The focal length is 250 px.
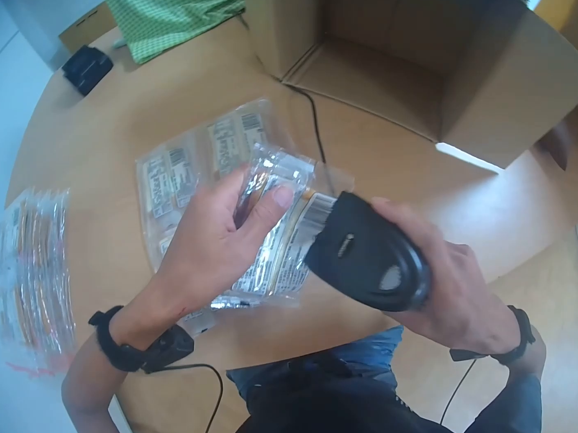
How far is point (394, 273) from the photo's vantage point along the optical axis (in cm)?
14.7

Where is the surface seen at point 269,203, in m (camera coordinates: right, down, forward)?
(-0.015, -0.010, 0.190)

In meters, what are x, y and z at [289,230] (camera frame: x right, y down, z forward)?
(0.000, 0.012, 0.223)

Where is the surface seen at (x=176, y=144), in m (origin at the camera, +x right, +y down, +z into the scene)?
(-0.180, -0.116, 0.363)

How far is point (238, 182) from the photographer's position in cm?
18.4

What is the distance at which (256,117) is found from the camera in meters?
0.364

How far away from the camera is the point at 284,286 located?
235 mm

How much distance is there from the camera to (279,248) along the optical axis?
0.224 metres

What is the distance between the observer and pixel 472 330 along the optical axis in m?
0.142

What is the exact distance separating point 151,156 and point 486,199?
21.46 inches

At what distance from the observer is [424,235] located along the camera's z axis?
142 mm

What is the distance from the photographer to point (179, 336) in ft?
0.704

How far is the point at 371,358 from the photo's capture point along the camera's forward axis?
1.462 feet
